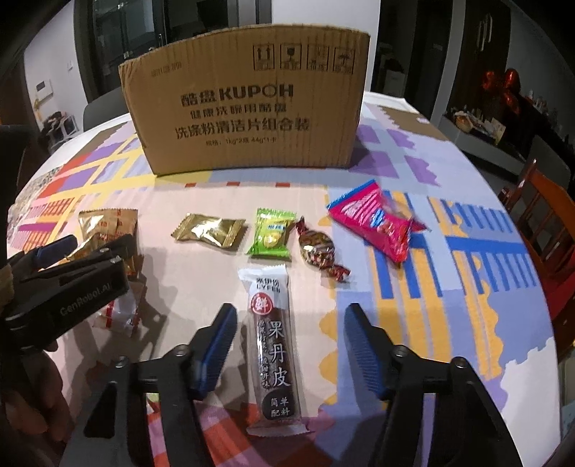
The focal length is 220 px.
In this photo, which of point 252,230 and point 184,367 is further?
point 252,230

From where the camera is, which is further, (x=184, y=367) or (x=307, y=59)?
(x=307, y=59)

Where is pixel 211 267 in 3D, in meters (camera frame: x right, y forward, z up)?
(-0.058, 0.155, -0.015)

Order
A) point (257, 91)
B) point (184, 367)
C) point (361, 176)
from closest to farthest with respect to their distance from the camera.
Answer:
point (184, 367) < point (257, 91) < point (361, 176)

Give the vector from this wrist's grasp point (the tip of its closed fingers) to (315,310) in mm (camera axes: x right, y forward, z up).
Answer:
(15, 7, -4)

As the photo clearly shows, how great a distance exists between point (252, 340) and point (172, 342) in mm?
56

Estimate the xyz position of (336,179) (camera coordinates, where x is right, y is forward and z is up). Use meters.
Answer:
(0.047, 0.217, 0.070)

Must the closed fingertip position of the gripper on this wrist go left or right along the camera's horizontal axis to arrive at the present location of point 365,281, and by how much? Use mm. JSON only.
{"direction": "right", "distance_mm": 51}

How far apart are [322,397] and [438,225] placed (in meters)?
0.183

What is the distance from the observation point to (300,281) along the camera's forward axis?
14.9 cm

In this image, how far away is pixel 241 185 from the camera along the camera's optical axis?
0.210m

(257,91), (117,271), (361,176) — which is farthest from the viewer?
(361,176)

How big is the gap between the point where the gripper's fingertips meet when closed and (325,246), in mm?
46

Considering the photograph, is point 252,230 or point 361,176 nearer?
point 252,230

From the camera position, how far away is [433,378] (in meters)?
0.058

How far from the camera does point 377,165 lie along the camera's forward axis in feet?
0.778

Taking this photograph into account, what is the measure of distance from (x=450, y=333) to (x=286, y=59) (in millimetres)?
242

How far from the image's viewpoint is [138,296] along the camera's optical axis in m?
0.135

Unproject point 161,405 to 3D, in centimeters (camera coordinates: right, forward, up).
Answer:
(-3.8, 4.5, -4.7)

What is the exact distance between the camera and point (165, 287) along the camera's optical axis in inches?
5.66

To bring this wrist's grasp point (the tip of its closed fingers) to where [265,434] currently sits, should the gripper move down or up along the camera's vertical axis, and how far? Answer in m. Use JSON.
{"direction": "down", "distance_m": 0.054}

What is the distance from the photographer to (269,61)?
0.426ft

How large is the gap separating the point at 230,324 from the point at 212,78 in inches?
7.42

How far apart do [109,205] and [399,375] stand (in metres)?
0.313

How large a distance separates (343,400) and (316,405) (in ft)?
0.052

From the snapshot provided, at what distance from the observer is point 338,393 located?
0.105m

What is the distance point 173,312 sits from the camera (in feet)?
0.436
